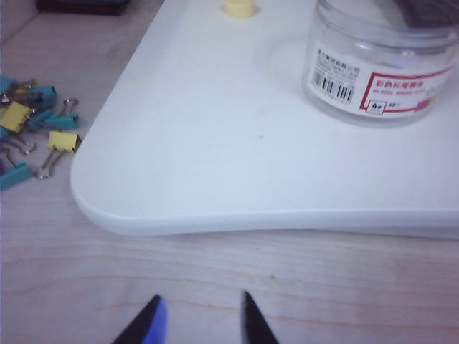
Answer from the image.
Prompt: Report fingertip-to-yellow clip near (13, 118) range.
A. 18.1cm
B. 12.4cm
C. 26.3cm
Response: C

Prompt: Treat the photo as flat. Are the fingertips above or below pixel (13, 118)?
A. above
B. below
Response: B

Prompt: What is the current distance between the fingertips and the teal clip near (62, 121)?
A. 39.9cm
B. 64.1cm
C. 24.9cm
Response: C

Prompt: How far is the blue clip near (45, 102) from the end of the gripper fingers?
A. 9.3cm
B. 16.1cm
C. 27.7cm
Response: C

